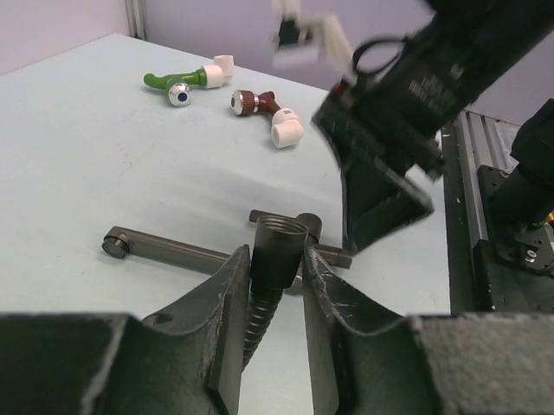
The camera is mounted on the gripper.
Prompt: what depth is the black hose @ 279,242 at
Answer in a sentence.
Response: Its depth is about 13.1 centimeters.

Prompt: closest to cam between pixel 207,391 and pixel 389,48? Answer in a sentence.
Response: That's pixel 207,391.

Prompt: Give the depth of pixel 422,187 relative to the camera. Answer in a sentence.
Response: It's 47.4 centimeters away.

Prompt: Please report the distance between the lens and pixel 41,253. Answer in a sentence.
Response: The depth is 31.4 centimeters.

